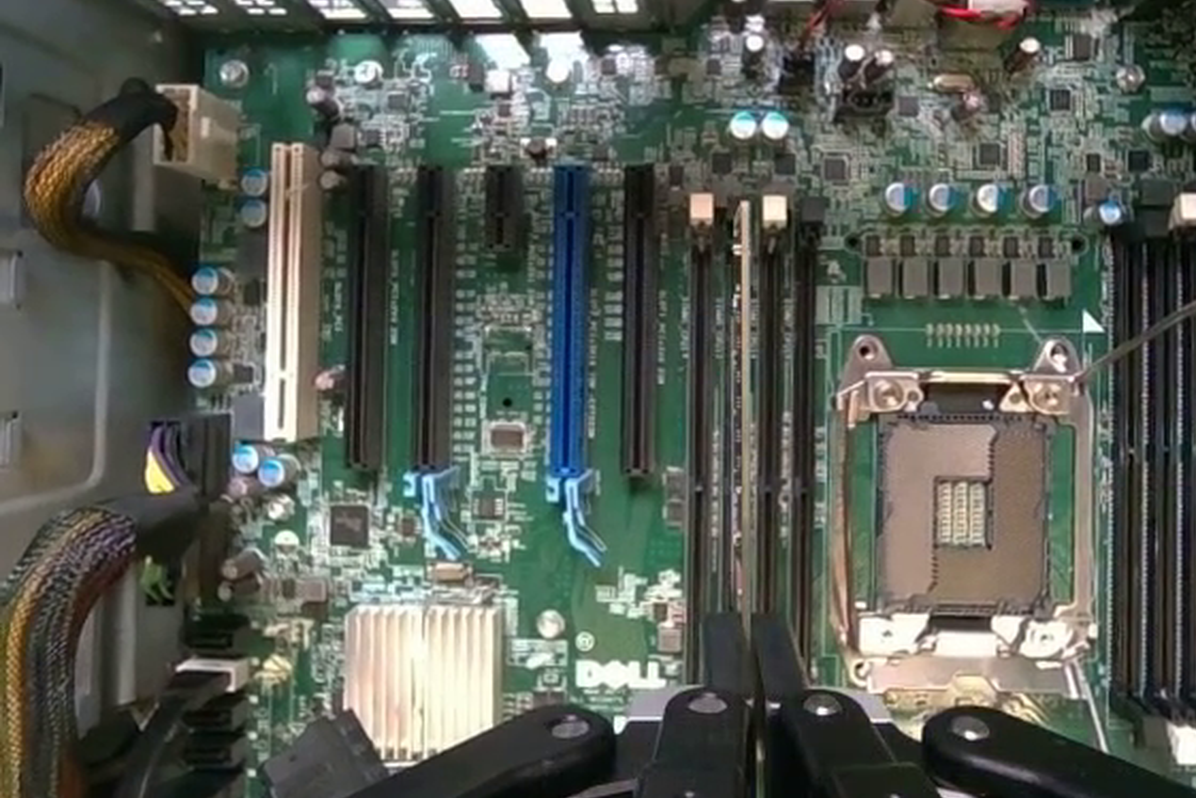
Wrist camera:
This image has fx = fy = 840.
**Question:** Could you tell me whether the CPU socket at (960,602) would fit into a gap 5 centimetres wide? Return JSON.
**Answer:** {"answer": false}

